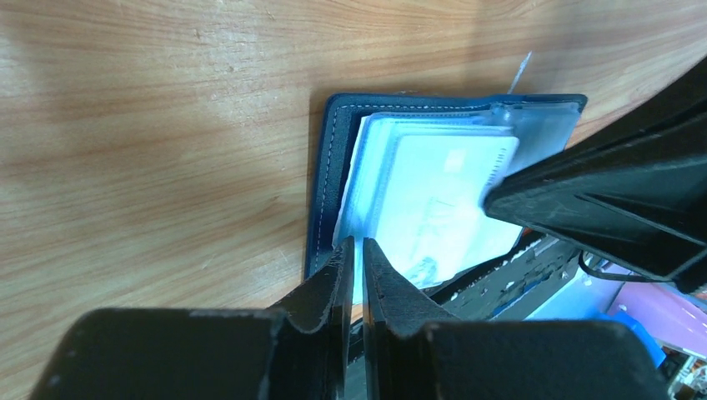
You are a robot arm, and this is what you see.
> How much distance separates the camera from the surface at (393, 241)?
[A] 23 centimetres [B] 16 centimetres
B
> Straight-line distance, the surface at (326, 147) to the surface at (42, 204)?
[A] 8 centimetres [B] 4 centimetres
A
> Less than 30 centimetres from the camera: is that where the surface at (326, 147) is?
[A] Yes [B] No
A
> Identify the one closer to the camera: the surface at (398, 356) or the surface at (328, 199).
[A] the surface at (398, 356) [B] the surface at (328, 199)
A
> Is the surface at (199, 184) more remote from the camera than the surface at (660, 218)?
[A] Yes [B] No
B
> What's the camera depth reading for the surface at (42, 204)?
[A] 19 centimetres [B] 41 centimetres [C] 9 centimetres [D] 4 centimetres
C
